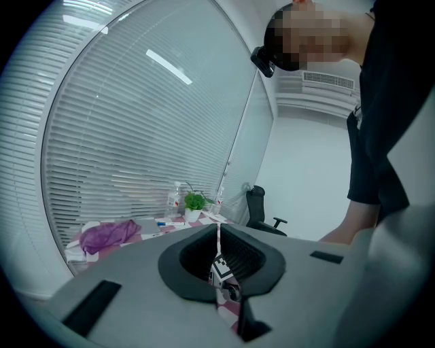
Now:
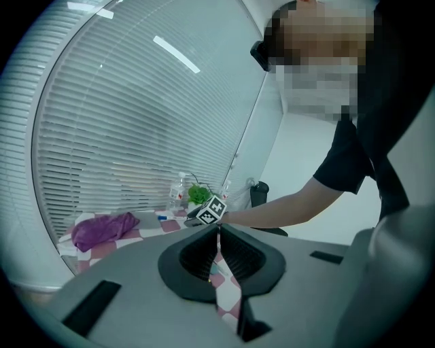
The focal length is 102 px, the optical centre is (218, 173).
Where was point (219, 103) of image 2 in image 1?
[210, 115]
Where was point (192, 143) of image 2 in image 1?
[186, 154]
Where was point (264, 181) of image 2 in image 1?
[259, 185]
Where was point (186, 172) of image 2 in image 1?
[181, 181]
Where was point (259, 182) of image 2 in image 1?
[255, 186]
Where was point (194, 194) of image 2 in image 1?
[189, 201]
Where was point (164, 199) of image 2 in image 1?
[162, 207]
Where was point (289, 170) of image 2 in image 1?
[283, 172]
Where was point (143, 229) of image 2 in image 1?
[144, 234]
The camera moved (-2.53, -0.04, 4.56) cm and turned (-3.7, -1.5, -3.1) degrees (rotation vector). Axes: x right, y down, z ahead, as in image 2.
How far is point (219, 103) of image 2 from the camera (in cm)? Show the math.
In image 1: (210, 115)
Lens distortion: too large to triangulate
Depth ≈ 54.5 cm
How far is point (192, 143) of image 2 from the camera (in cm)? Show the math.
In image 1: (186, 154)
Lens distortion: small
With the camera's turn undone = (186, 154) rotated by (3.7, 1.5, 3.1) degrees = (190, 146)
Parallax in y = 146 − 143 = 3 px, too small to triangulate
Depth ≈ 52.3 cm
